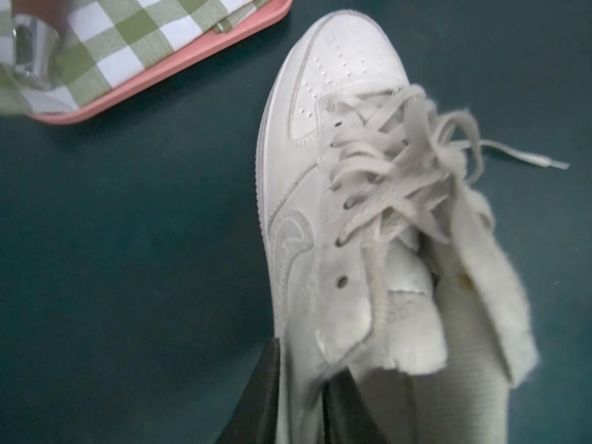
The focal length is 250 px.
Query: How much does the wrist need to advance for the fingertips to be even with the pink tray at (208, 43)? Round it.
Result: 16 centimeters in the pointing direction.
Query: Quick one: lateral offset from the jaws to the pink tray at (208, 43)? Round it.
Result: Maybe 7 centimeters to the left.
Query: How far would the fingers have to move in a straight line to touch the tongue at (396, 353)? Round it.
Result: That's about 3 centimeters.
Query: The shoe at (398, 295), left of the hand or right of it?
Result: For the shoe at (398, 295), it's right.
